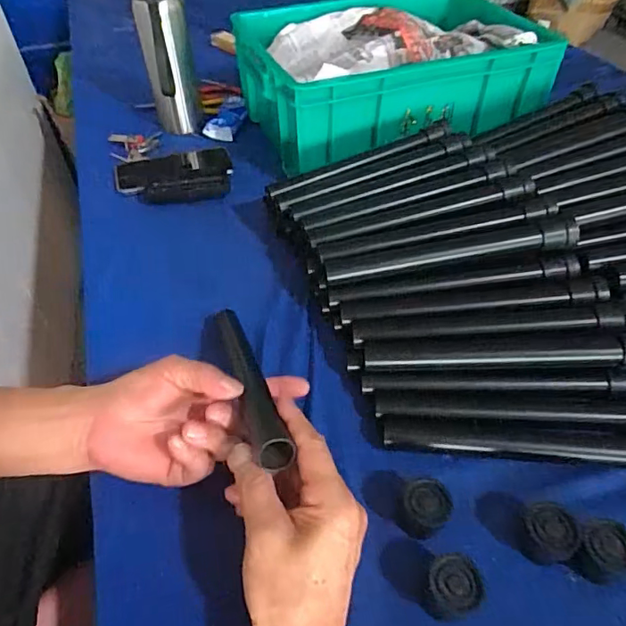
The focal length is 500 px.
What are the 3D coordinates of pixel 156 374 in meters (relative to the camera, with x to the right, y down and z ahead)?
(-0.116, 0.045, 0.367)

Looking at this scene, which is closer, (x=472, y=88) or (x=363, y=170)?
(x=363, y=170)

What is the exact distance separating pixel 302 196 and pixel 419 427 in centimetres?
29.4

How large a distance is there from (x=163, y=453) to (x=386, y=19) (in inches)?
27.07

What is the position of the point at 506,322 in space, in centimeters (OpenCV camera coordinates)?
(17.5, 0.8, 44.8)

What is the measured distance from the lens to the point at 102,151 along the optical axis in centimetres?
76.4

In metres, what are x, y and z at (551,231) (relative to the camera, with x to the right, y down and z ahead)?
(0.232, -0.079, 0.481)

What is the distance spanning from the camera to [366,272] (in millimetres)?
479

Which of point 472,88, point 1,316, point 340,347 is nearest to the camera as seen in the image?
point 340,347

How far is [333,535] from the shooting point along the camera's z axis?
27.9cm

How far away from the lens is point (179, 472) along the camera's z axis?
364 millimetres

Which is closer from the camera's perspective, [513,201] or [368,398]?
[368,398]

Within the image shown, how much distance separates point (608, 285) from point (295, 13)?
2.068 ft

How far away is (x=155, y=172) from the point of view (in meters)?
0.710

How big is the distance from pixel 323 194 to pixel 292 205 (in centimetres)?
3.6

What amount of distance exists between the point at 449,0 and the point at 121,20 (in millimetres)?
713

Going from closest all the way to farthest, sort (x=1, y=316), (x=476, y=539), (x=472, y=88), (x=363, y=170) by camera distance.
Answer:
1. (x=476, y=539)
2. (x=363, y=170)
3. (x=472, y=88)
4. (x=1, y=316)

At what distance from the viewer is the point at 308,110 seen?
0.603m

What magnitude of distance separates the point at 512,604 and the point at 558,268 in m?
0.299

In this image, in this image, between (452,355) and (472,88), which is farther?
(472,88)

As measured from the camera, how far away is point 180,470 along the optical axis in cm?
36.2

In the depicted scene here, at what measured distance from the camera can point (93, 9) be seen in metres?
1.175

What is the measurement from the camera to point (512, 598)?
33.3cm
